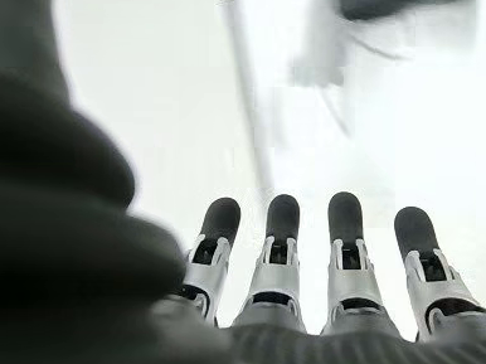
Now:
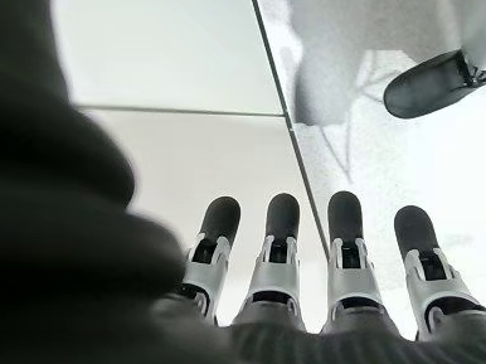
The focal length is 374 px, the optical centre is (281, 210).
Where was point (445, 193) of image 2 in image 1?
[361, 110]
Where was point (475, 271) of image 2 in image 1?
[375, 188]
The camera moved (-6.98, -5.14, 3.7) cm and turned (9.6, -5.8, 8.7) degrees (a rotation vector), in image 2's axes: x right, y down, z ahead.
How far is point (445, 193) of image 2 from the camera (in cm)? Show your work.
Match in image 1: (361, 110)
Lens distortion: small
Corrected for the turn = (361, 110) rotated by (-9.6, 5.8, -8.7) degrees = (387, 159)
Disparity in x = 387 - 445 = -58 px
Pixels from centre = 387 - 281 = 106 px
Depth = (focal length * move right - pixels from centre * move ahead) / disparity = (374 * (-6.98) - 106 * 3.7) / (-58) = (-2610.52 - 392.2) / (-58) = -3002.72 / (-58) = 51.8 cm
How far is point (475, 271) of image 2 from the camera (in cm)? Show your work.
Match in image 1: (375, 188)
Lens distortion: small
Corrected for the turn = (375, 188) rotated by (-9.6, 5.8, -8.7) degrees = (417, 234)
Disparity in x = 417 - 475 = -58 px
Pixels from centre = 417 - 281 = 136 px
Depth = (focal length * move right - pixels from centre * move ahead) / disparity = (374 * (-6.98) - 136 * 3.7) / (-58) = (-2610.52 - 503.2) / (-58) = -3113.72 / (-58) = 53.7 cm
